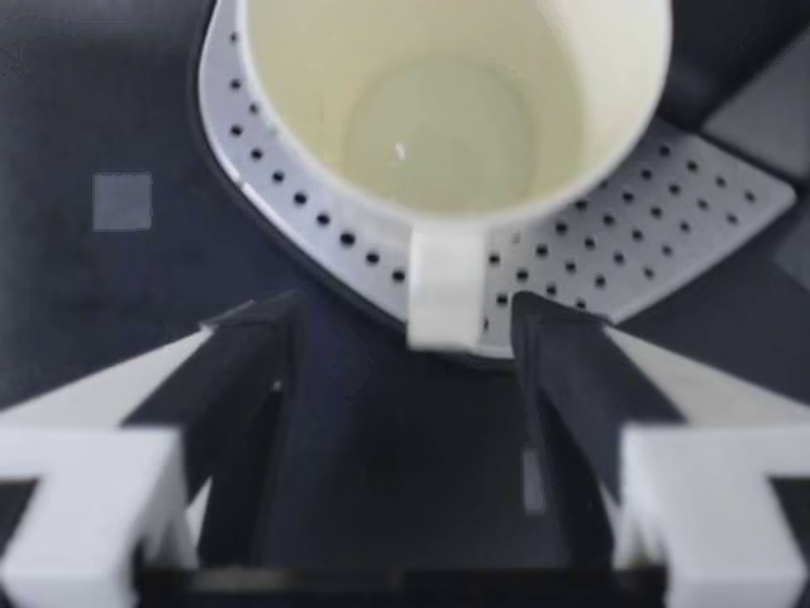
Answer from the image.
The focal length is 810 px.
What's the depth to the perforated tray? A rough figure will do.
roughly 23 centimetres
